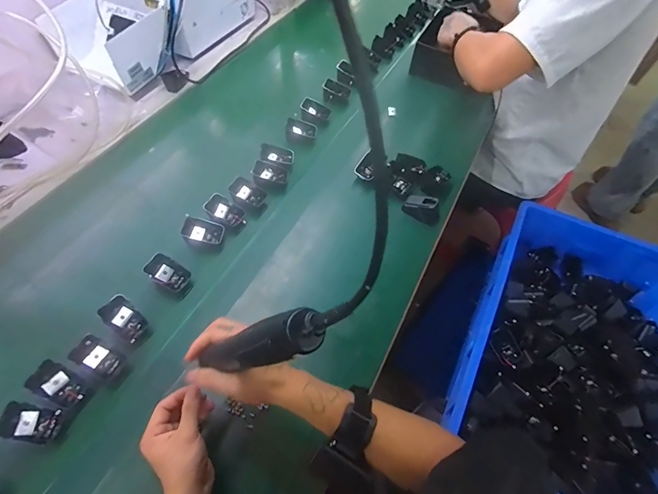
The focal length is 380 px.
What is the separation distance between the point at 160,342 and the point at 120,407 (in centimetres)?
9.9

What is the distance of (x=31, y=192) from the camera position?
2.385 feet

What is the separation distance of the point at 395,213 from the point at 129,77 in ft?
2.199

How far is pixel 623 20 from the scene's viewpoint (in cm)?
67.1

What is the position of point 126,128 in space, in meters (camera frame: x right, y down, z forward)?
(-0.437, -0.255, 0.817)

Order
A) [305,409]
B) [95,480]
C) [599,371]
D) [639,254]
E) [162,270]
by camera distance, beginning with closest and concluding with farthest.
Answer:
[305,409] → [95,480] → [162,270] → [599,371] → [639,254]

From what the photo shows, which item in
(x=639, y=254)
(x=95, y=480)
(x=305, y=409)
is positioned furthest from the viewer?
(x=639, y=254)

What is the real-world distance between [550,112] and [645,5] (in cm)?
23.4

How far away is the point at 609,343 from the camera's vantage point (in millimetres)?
748

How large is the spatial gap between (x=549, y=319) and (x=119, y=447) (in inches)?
30.92

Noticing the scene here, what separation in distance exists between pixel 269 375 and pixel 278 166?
18.83 inches

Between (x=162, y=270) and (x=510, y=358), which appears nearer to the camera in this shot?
(x=162, y=270)

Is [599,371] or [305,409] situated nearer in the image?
[305,409]

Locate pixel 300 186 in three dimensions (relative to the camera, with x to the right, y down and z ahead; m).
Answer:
(-0.057, -0.123, 0.768)

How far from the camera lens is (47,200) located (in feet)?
2.380

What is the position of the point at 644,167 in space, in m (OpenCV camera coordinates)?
(1.184, -0.300, 1.422)

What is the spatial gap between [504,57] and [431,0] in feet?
1.524

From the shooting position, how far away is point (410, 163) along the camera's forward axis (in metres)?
0.794

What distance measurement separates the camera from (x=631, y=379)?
705 mm

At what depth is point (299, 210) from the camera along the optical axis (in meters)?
0.721

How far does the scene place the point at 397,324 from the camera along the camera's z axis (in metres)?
0.609

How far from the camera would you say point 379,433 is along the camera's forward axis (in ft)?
1.317

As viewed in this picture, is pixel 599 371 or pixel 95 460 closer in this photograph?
pixel 95 460
